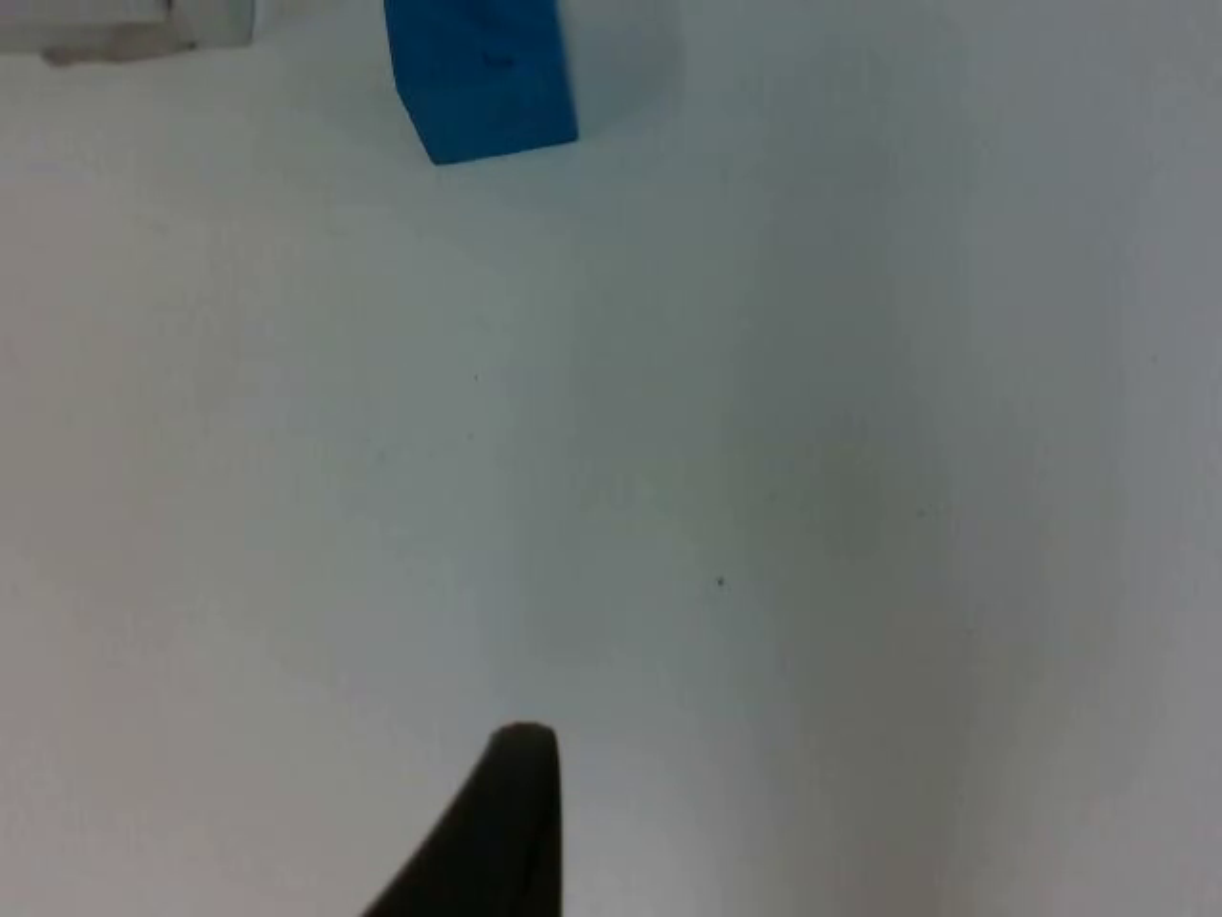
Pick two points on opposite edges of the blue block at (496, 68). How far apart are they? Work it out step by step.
Physical size ≈ 4.9 cm
Edge pixels: (398, 85), (563, 57)
Size in pixels = √((563 − 398)² + (85 − 57)²) = 167 px
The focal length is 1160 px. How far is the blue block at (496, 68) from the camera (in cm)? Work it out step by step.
Depth = focal length × physical size / size in pixels = 1160 × 4.9 / 167 = 34.0 cm
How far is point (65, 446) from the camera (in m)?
0.375
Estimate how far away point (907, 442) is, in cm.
35.7
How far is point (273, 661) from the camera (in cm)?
35.6
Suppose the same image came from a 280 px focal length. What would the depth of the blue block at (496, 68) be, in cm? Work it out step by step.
Depth = focal length × physical size / size in pixels = 280 × 4.9 / 167 = 8.2 cm
